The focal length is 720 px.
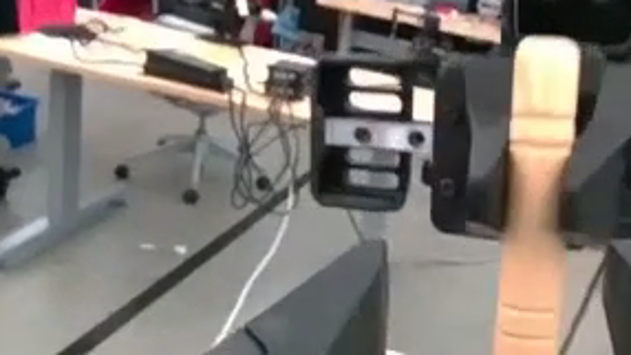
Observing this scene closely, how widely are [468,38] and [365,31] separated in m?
0.765

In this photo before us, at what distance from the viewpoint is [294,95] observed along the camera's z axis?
217.4cm

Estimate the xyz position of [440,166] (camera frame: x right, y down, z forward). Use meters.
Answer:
(0.043, -0.004, 0.242)

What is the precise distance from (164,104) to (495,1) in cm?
218.4

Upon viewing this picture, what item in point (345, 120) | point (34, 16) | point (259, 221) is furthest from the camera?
point (259, 221)

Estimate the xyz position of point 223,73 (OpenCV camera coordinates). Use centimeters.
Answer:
(-26.1, -30.9, 218.0)

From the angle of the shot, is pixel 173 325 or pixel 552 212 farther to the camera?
pixel 173 325

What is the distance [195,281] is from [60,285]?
0.433 m

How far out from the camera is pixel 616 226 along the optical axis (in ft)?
0.638

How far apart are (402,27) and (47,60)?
262.8cm

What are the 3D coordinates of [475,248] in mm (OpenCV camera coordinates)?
(722, 317, 3153)

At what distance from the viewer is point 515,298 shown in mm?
175

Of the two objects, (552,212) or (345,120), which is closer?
(552,212)

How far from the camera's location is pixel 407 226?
129.75 inches

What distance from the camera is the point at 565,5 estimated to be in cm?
24.6

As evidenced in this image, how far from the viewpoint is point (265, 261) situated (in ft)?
9.384

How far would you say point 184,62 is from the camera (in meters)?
2.189

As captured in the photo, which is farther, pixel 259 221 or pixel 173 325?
pixel 259 221

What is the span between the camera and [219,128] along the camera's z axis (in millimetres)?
3684

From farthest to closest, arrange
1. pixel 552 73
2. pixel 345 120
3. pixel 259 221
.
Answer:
pixel 259 221 > pixel 345 120 > pixel 552 73

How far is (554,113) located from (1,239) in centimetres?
288.8

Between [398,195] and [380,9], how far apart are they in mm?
4340

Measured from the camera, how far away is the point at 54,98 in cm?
275.1
